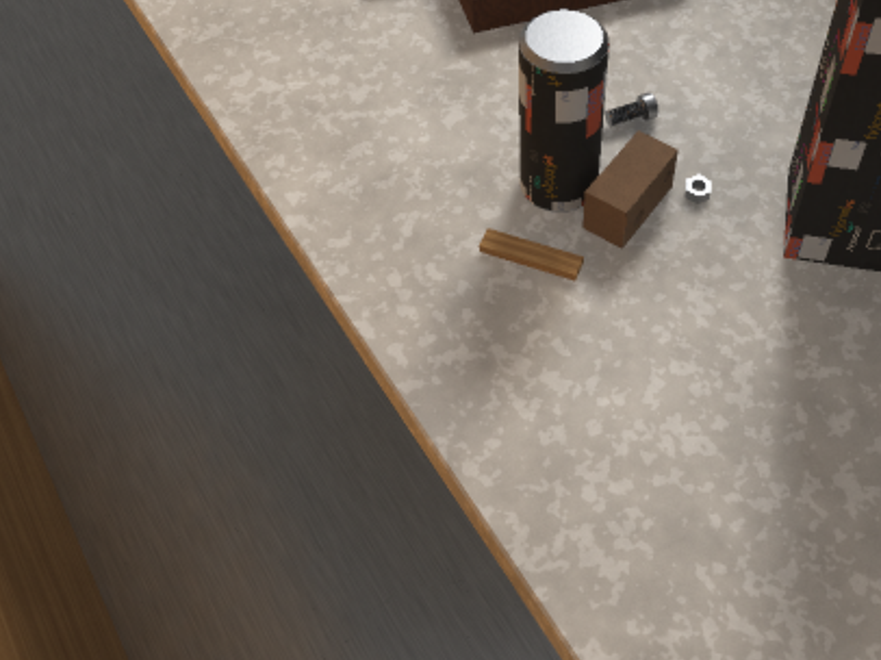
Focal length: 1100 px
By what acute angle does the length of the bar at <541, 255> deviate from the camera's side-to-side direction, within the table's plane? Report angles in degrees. 23
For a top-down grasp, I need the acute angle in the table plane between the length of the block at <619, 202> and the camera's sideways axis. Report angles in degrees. 53
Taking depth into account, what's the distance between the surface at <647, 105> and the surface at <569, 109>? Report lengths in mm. 133
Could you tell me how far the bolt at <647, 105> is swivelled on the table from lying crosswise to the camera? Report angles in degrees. 20
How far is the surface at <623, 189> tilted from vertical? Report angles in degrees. 90
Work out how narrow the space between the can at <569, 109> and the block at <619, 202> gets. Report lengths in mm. 7
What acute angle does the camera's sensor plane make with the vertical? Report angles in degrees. 57
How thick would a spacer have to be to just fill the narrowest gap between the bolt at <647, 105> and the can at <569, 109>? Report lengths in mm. 35
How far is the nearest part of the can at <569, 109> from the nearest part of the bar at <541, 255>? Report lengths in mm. 30
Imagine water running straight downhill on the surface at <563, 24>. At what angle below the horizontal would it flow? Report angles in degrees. 0
